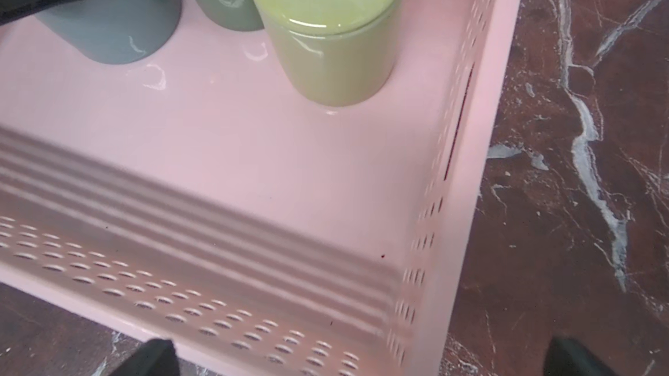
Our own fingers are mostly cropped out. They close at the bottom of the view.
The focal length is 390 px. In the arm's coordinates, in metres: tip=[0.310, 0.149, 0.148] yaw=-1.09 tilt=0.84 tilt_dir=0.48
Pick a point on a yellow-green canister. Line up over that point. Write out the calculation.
Yellow-green canister: at (329, 4)
Spot straight below the gripper: (360, 326)
Offset right in the image ≈ -0.015 m
Offset up in the image ≈ 0.130 m
Image right, in the arm's axes = (cos(yaw), sin(yaw)) = (cos(-1.09), sin(-1.09)) = (0.462, -0.887)
Image up, in the arm's axes = (-sin(yaw), cos(yaw)) = (0.887, 0.462)
Move = offset right × image right + offset up × image up = -0.015 × (0.462, -0.887) + 0.130 × (0.887, 0.462) = (0.108, 0.073) m
New position = tip + move = (0.310, 0.149) + (0.108, 0.073) = (0.418, 0.222) m
Length of the move = √(0.108² + 0.073²) = 0.130 m
Lined up to begin with (within 0.02 m)? 0.130 ≥ 0.02, so no
